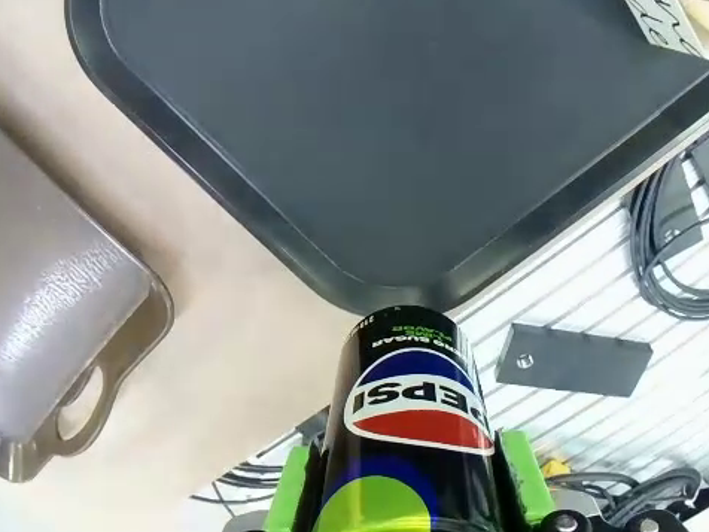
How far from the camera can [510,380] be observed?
1.596ft

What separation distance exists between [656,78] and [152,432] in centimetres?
38.1

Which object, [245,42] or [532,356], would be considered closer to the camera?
[245,42]

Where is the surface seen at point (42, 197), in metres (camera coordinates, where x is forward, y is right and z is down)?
(0.272, -0.178, -0.041)

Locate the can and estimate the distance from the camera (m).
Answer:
(413, 480), 0.107 m

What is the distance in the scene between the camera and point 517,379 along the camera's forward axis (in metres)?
0.486

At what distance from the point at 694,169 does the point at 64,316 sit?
0.486m

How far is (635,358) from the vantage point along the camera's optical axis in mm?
475

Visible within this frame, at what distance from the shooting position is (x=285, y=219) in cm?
27.4

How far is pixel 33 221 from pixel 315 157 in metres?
0.172

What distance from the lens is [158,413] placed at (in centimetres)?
34.3

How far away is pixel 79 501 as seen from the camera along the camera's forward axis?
40.5 centimetres

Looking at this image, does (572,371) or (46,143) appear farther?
(572,371)

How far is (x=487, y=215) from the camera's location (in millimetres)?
269

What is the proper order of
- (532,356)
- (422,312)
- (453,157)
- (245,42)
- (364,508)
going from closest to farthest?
(364,508), (422,312), (245,42), (453,157), (532,356)

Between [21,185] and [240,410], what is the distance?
196 millimetres

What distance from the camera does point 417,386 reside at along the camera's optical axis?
138 millimetres

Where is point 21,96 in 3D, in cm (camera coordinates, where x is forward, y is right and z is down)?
(24.5, -18.1, -9.4)
